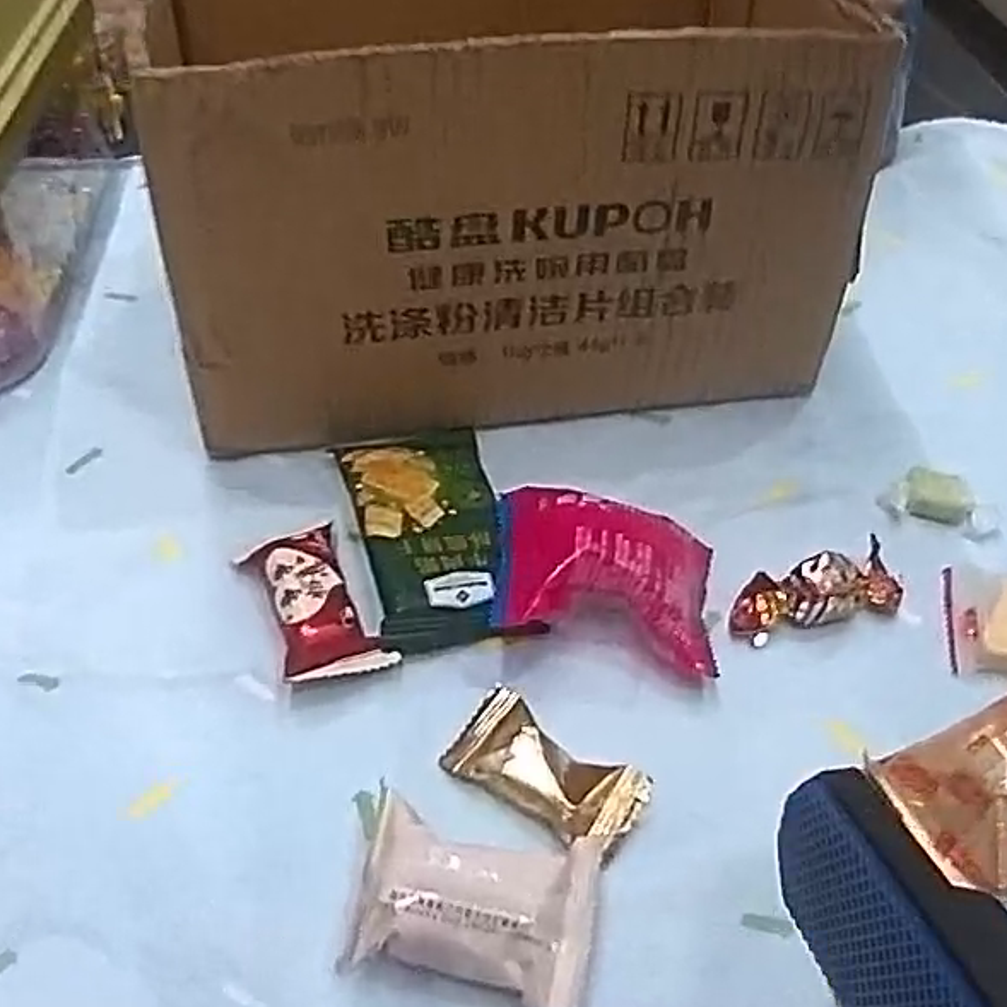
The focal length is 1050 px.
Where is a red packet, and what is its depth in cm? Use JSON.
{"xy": [308, 604], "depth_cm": 31.0}
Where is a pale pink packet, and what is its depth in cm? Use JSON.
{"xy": [476, 908], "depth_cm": 23.7}
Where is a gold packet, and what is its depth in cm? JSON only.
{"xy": [544, 780], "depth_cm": 27.4}
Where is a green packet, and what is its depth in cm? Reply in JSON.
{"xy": [424, 535], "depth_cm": 33.0}
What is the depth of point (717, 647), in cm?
30.9
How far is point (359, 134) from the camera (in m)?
0.28
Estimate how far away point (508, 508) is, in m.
0.33
